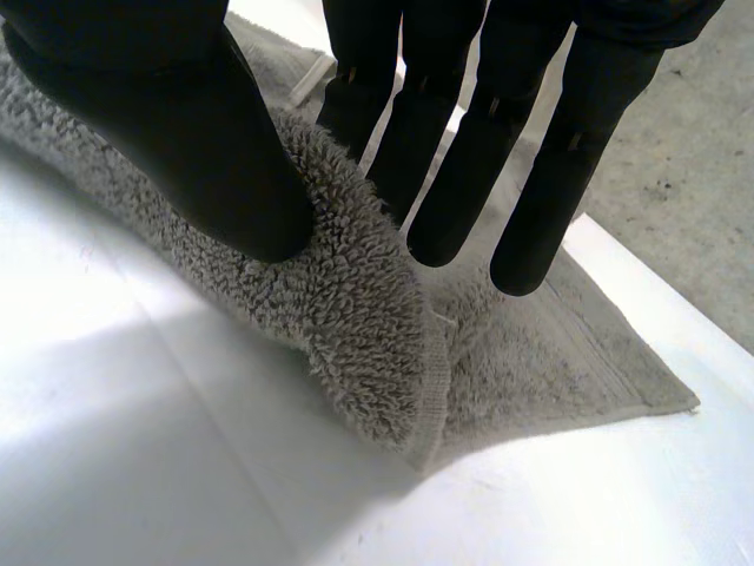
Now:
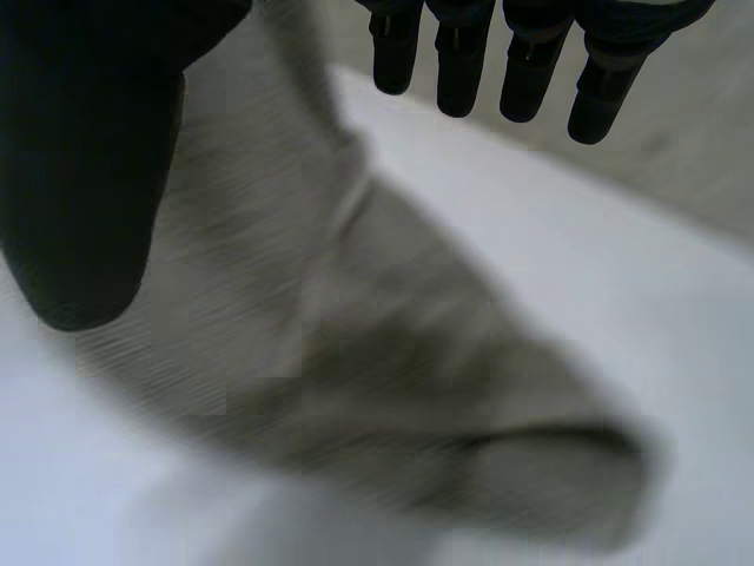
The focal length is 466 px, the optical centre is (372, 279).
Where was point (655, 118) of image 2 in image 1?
[680, 155]
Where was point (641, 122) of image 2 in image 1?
[663, 156]
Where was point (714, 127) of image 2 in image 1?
[743, 181]
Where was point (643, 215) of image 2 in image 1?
[638, 261]
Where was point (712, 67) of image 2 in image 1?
out of view
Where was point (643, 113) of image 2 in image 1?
[668, 147]
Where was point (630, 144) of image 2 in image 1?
[645, 179]
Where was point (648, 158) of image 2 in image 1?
[660, 200]
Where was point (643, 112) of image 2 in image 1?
[668, 145]
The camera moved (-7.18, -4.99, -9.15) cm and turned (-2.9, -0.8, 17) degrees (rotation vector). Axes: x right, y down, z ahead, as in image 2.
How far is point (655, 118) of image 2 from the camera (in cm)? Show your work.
Same point in image 1: (680, 155)
Lens distortion: small
Corrected for the turn = (680, 155) rotated by (2.9, 0.8, -17) degrees = (641, 40)
Disparity in y = 40 - 118 = -78 px
Pixels from centre = 40 - 279 = -239 px
Depth = (focal length * move down - pixels from centre * move ahead) / disparity = (466 * (-4.99) - (-239) * (-9.15)) / (-78) = (-2325.34 - 2186.85) / (-78) = -4512.19 / (-78) = 57.8 cm
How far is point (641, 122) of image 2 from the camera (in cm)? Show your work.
Same point in image 1: (663, 156)
Lens distortion: small
Corrected for the turn = (663, 156) rotated by (2.9, 0.8, -17) degrees = (624, 46)
Disparity in y = 46 - 122 = -76 px
Pixels from centre = 46 - 279 = -233 px
Depth = (focal length * move down - pixels from centre * move ahead) / disparity = (466 * (-4.99) - (-233) * (-9.15)) / (-76) = (-2325.34 - 2131.95) / (-76) = -4457.29 / (-76) = 58.6 cm
